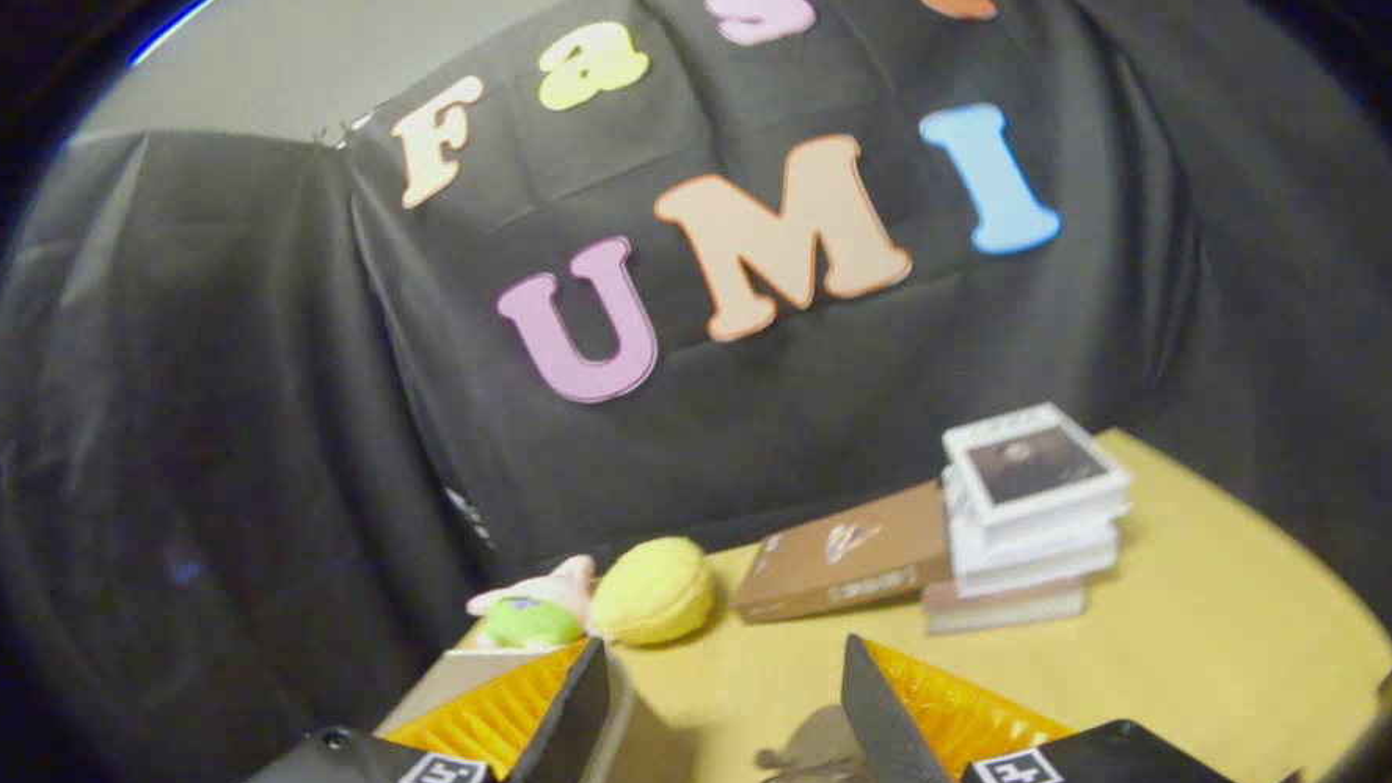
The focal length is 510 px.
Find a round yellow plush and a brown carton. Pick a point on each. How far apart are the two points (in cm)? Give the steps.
Round yellow plush: at (655, 589), depth ≈ 60.4 cm
Brown carton: at (857, 557), depth ≈ 58.1 cm
Difference across the image ≈ 24.7 cm
Depth difference = 60.4 - 58.1 = 2.3 cm
Straight-line distance = √(difference across the image² + depth difference²) = √(24.7² + 2.3²) = 24.8 cm
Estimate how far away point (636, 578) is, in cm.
62.4
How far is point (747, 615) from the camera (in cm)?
61.5
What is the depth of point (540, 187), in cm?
88.0
